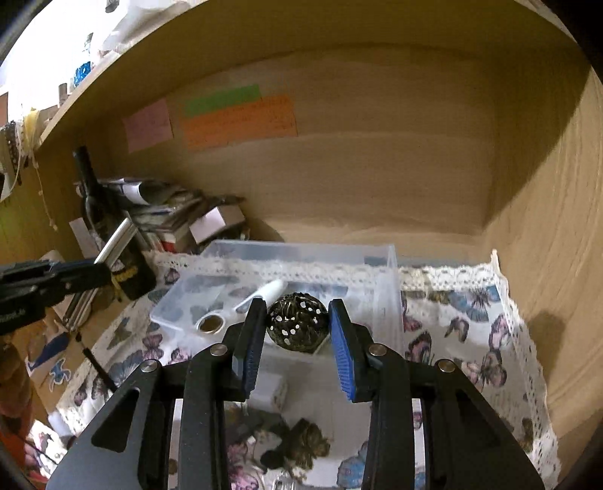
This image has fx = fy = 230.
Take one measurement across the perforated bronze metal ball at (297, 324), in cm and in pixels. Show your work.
True size ≈ 3.0 cm
Edge pixels: (294, 351), (301, 292)
Apparent size = √((301 − 294)² + (351 − 292)²) = 59 px
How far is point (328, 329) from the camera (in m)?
0.111
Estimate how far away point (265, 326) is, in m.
0.108
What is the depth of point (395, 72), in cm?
22.2
